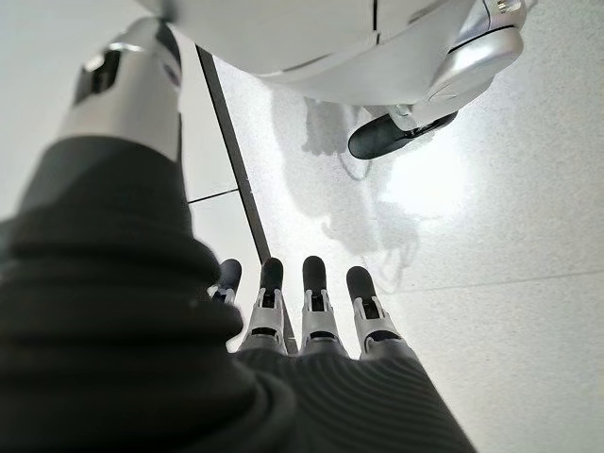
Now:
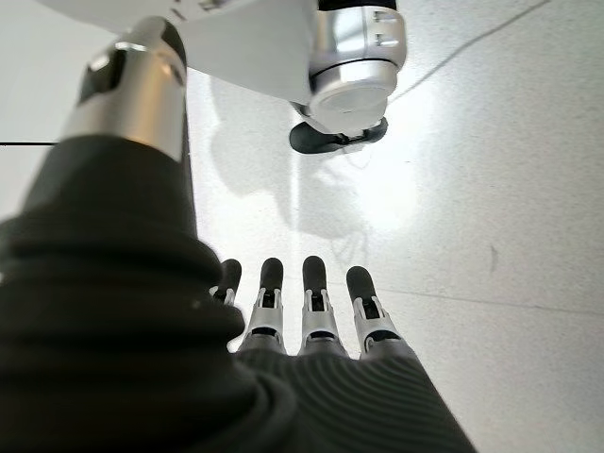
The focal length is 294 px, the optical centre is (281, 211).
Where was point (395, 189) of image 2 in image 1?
[484, 169]
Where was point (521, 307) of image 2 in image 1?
out of view
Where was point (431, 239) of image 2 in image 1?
[544, 214]
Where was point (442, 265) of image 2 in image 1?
[565, 241]
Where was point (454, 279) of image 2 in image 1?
[585, 253]
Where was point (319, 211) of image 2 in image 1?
[400, 215]
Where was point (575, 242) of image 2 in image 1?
out of view
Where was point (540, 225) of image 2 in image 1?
out of view
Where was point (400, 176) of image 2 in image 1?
[486, 154]
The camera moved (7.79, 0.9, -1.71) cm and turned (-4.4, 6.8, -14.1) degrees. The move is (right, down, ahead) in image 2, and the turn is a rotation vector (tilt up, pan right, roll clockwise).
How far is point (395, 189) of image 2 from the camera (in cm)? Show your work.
Match in image 1: (484, 169)
Lens distortion: too large to triangulate
Depth ≈ 57.0 cm
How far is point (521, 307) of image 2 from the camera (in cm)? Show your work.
Match in image 1: out of view, so can't triangulate
Depth ≈ 55.9 cm
